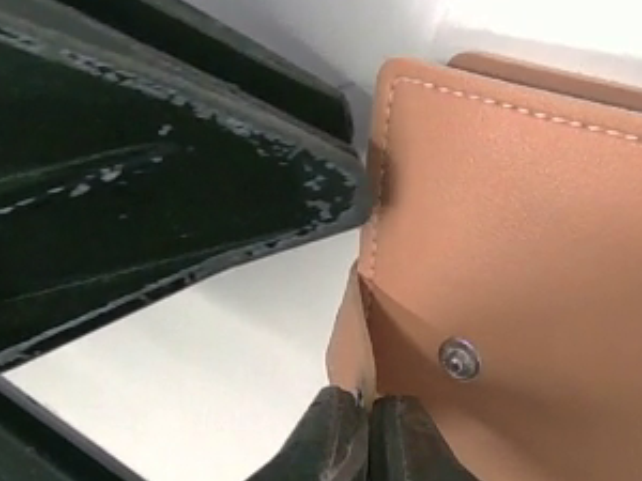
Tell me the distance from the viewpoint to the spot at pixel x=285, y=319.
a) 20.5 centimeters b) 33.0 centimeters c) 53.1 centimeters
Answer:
a
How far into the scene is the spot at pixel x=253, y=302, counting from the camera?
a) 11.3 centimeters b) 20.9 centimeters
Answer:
b
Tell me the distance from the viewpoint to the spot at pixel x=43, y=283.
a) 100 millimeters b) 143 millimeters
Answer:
b
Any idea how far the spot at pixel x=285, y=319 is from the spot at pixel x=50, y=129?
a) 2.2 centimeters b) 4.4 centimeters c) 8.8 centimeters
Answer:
c
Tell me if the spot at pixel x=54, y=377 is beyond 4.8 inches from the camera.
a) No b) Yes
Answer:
b
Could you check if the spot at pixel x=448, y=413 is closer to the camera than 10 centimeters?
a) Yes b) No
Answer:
b
